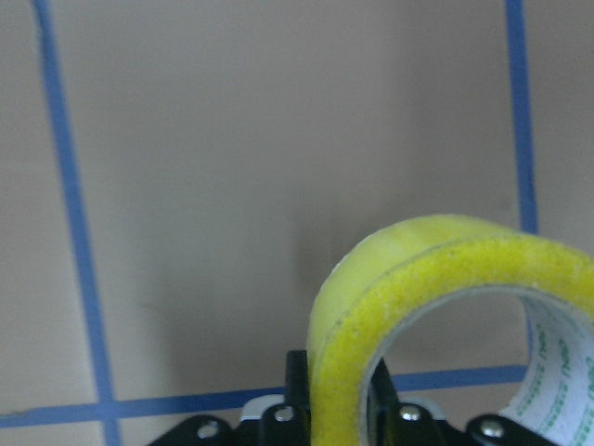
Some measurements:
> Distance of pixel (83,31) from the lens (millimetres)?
257mm.
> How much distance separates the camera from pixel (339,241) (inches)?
10.6in.
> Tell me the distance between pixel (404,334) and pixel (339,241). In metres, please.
0.073m.
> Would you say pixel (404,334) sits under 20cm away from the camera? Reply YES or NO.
NO.
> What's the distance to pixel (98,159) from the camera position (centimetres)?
26.3cm.
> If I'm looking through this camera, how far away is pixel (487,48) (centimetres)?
25.9cm.
